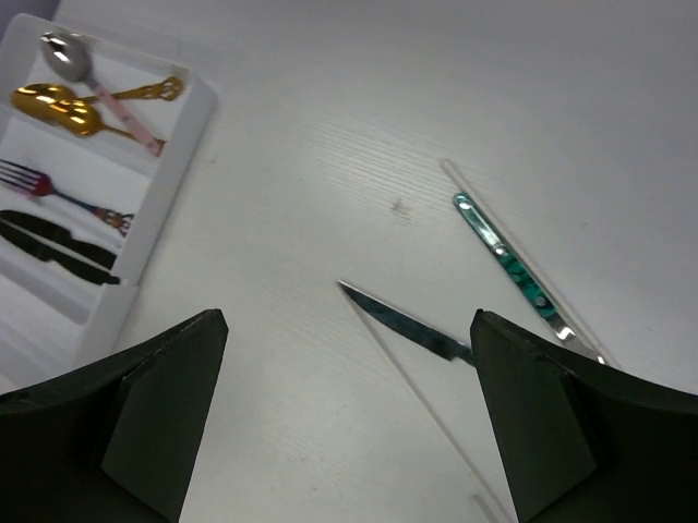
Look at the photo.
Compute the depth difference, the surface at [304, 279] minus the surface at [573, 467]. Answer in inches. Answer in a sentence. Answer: Depth difference is 11.8 in.
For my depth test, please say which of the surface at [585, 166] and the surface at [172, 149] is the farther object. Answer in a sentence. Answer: It's the surface at [172, 149].
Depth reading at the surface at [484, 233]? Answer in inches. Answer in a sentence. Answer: It's roughly 13.2 in from the lens.
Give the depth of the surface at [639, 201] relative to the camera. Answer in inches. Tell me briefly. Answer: 12.2 in or so.
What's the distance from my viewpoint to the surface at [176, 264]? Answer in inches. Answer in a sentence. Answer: The surface at [176, 264] sits about 16.5 in away.
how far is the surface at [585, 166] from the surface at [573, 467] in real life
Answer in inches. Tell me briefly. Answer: About 11.8 in apart.
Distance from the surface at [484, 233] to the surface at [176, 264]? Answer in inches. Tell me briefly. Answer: About 11.4 in apart.
